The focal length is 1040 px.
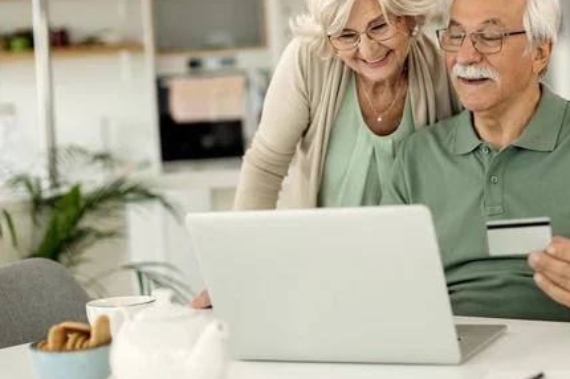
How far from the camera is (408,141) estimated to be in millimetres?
2116

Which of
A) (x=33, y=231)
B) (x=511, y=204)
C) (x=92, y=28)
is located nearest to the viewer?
(x=511, y=204)

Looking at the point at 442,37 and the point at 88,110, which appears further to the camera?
the point at 88,110

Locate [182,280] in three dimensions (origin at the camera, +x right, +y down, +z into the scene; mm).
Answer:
(-392, 347, 3991)

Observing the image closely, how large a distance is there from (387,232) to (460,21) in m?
0.82

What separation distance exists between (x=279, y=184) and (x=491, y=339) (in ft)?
3.19

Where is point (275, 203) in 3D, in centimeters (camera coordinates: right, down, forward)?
(-2, 3, 239)

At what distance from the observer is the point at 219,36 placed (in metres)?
6.87

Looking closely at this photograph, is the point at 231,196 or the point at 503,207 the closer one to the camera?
the point at 503,207

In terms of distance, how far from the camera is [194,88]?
6.71m

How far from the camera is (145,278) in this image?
13.5 feet

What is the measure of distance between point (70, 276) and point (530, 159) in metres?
0.92

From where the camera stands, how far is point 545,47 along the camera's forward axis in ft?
6.70

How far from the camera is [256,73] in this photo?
684 cm

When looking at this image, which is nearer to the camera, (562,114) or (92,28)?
(562,114)

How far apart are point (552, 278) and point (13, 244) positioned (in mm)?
2279

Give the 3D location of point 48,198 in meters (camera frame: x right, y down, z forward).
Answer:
(-0.80, 0.03, 3.55)

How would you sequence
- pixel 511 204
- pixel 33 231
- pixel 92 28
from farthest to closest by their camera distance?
pixel 92 28, pixel 33 231, pixel 511 204

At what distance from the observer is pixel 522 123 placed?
2.02m

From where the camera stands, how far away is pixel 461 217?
1981 mm

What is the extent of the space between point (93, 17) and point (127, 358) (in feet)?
20.0

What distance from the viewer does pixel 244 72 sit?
6827 mm

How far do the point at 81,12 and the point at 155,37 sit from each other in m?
0.57
